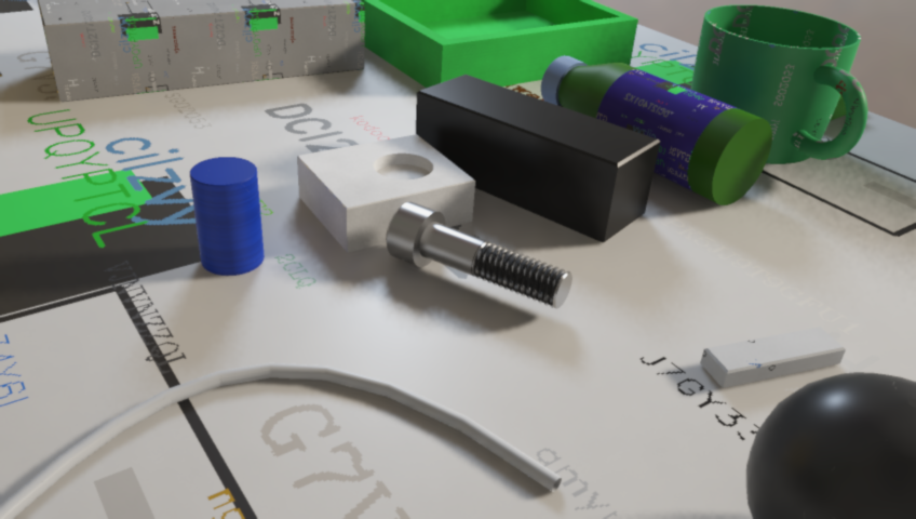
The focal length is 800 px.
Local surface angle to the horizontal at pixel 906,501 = 50°
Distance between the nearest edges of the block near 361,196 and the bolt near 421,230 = 0.005 m
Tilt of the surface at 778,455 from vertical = 26°
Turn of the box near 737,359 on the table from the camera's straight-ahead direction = 69°
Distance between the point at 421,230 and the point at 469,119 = 0.085 m
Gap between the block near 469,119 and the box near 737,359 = 0.086 m
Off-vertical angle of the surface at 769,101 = 3°
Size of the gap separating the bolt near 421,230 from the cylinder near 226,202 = 0.051 m
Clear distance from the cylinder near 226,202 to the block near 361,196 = 0.032 m
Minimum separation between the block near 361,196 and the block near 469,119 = 0.008 m
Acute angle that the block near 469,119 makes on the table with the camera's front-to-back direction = 53°
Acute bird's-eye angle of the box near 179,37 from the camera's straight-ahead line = 61°
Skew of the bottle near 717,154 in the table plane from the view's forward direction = 40°
